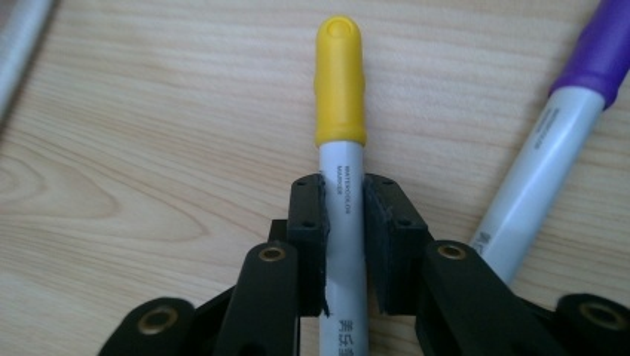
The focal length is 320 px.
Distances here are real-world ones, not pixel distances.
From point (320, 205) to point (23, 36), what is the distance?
16.4 cm

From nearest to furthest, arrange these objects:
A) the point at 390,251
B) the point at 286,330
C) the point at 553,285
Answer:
the point at 286,330 → the point at 390,251 → the point at 553,285

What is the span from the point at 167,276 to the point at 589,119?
0.152 meters

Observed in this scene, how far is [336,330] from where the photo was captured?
0.082m

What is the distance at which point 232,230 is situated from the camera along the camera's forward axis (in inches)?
4.78

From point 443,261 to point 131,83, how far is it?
141mm

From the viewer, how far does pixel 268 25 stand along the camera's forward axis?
136 millimetres

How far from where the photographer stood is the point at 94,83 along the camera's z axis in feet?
0.465

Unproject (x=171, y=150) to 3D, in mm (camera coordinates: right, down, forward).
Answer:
(-58, -11, 131)

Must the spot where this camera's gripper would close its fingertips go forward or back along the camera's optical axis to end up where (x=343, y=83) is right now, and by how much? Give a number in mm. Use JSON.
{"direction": "back", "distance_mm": 23}

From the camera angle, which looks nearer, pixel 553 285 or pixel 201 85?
pixel 553 285

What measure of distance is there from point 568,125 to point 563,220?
32mm

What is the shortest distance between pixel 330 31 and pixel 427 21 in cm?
5.7

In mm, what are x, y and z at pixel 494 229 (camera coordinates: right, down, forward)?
(54, 16, 97)

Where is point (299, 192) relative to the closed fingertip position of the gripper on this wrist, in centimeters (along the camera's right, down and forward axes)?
(-1.3, -0.3, -2.7)

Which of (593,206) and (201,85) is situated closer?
(593,206)

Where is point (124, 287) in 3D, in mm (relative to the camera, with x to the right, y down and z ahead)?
(-73, 42, 123)

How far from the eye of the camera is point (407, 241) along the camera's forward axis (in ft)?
0.228

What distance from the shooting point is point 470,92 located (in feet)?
0.391

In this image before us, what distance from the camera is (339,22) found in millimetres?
91

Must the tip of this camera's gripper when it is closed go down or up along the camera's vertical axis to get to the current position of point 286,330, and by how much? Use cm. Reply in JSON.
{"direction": "down", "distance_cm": 1.7}

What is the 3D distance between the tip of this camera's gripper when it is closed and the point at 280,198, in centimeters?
2.4

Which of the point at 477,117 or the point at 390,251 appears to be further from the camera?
the point at 477,117

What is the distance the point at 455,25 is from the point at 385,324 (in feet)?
0.372

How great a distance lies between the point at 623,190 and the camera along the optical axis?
0.349 ft

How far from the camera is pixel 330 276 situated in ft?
0.277

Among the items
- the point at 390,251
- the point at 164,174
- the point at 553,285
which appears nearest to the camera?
the point at 390,251
